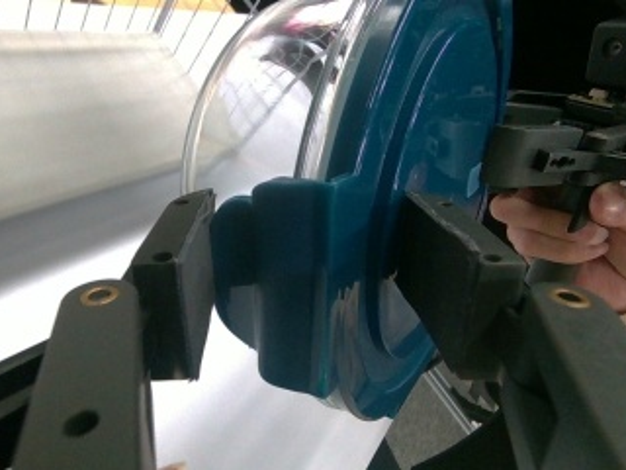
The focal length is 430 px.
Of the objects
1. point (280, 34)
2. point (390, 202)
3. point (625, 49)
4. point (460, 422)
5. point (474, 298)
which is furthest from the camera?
point (460, 422)

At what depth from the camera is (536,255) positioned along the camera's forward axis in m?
0.265

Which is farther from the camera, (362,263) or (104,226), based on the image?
(104,226)

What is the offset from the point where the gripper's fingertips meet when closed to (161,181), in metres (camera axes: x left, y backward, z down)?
(0.131, -0.241, -0.048)

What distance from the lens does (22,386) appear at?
67 mm

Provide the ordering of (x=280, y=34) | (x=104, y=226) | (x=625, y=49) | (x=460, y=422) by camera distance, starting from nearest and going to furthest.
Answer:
(x=280, y=34) → (x=625, y=49) → (x=104, y=226) → (x=460, y=422)

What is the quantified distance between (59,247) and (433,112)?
0.253 meters

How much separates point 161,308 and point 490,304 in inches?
2.42

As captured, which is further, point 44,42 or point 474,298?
point 44,42

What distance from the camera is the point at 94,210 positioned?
0.299 meters

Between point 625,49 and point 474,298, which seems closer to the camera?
point 474,298

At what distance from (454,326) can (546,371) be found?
0.023 meters

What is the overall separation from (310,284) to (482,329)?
36 mm

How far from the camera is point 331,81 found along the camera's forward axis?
9.5 centimetres

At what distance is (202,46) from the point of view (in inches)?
18.96

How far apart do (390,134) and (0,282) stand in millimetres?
249

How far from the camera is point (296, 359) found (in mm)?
101

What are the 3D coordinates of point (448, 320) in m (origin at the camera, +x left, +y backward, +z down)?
(-0.028, -0.089, 0.017)

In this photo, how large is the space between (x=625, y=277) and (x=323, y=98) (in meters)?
0.258

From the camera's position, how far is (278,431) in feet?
0.998

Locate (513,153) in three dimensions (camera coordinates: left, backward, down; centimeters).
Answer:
(-7.8, -17.2, -3.2)

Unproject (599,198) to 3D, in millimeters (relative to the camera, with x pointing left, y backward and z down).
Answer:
(-139, -216, -18)

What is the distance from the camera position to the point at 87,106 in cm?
32.8

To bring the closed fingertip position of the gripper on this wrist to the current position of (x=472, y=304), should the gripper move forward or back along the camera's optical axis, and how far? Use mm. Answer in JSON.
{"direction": "back", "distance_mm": 30}

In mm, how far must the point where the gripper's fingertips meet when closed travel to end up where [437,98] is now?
53

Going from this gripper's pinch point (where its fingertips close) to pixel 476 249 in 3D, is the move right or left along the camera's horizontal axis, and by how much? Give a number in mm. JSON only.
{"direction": "right", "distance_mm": 29}

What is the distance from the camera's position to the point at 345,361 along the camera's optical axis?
4.18 inches
